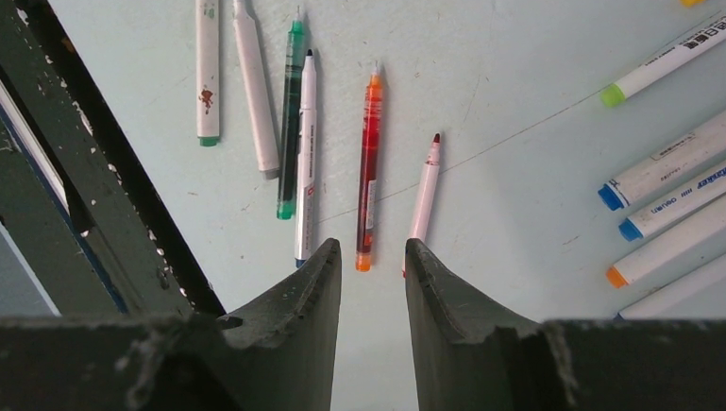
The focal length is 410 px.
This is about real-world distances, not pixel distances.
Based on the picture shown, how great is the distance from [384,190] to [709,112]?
16.7 cm

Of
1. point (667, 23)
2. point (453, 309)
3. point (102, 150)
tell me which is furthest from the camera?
point (102, 150)

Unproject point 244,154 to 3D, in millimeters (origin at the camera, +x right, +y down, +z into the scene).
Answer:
(-75, -32, 259)

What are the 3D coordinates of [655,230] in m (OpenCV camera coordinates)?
(0.148, 0.012, 0.201)

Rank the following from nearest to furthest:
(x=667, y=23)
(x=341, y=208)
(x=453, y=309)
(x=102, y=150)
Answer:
(x=453, y=309) → (x=667, y=23) → (x=341, y=208) → (x=102, y=150)

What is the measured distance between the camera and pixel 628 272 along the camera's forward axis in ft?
0.691

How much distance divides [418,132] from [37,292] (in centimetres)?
33.2

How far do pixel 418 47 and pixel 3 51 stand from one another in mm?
285

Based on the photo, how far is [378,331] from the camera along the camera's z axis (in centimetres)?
27.0

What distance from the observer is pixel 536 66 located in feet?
0.668

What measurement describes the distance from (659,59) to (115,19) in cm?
30.7

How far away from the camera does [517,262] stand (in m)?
0.234

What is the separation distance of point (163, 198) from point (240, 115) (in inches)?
3.39

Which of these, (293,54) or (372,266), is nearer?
(293,54)

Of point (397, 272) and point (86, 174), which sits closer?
point (397, 272)

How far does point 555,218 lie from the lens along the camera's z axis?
22.2 cm

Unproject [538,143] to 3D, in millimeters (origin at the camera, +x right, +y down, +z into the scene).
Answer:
(94, -33, 213)

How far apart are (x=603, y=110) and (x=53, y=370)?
23.2 centimetres

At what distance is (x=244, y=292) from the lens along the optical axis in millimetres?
289

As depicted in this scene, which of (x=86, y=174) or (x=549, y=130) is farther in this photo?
(x=86, y=174)

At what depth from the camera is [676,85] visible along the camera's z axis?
19.0 centimetres

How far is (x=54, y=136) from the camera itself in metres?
0.290

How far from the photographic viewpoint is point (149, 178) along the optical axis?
28.2 centimetres
